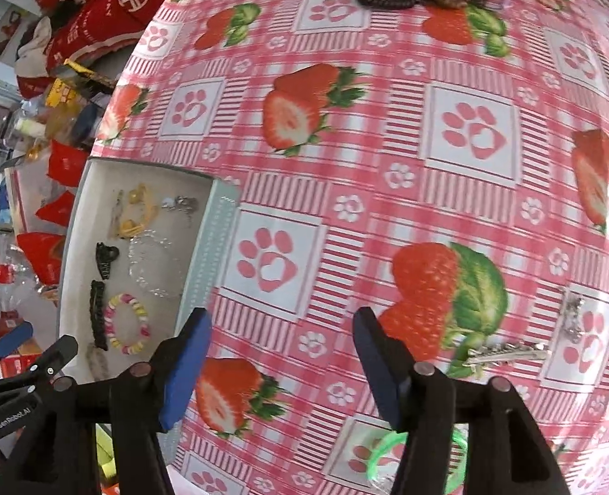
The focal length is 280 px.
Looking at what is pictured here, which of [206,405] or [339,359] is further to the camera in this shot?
[206,405]

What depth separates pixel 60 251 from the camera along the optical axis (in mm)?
422

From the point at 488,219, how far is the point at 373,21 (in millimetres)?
190

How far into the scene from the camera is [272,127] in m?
0.207

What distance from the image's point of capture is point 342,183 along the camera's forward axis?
184 mm

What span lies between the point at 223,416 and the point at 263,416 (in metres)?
0.040

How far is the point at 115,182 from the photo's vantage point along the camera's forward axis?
259 millimetres

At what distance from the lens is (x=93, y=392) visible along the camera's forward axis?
0.195 ft

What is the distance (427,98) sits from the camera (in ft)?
0.553

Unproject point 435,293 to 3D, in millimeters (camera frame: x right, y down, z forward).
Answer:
(81, 28, 160)

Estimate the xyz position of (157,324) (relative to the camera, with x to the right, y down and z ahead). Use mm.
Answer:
(-128, 69, 219)

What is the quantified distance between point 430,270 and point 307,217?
0.287 ft

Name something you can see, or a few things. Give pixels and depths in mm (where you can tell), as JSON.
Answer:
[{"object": "green bangle", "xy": [385, 449]}, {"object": "strawberry tablecloth", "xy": [381, 204], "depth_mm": 176}, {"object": "silver hair clip", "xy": [503, 354], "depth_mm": 139}]

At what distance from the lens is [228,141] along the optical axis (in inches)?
8.66

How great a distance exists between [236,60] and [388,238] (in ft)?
0.720

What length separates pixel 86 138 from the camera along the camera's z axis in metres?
0.447

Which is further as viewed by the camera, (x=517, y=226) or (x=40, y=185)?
(x=40, y=185)

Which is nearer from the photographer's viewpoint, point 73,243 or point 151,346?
point 151,346
